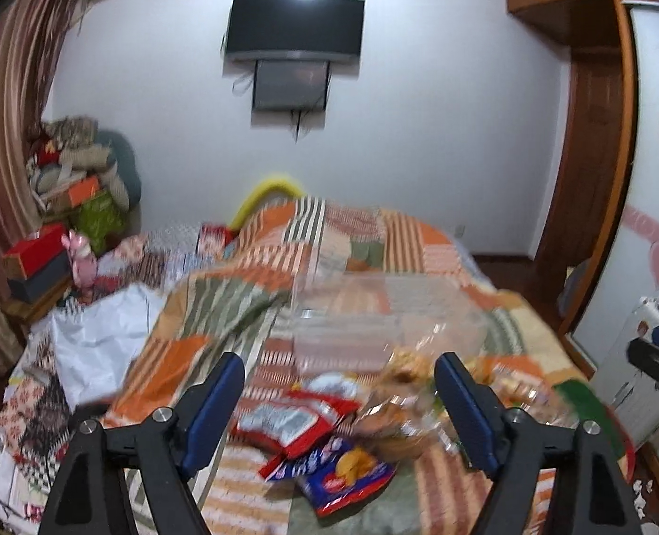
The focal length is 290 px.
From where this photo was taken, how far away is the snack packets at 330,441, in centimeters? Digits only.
20.4
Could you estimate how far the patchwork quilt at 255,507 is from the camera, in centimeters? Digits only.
18.1
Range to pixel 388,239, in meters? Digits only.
0.868
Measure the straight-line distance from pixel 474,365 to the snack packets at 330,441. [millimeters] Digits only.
203
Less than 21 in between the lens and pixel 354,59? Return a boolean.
False
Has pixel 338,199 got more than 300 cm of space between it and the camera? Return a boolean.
False
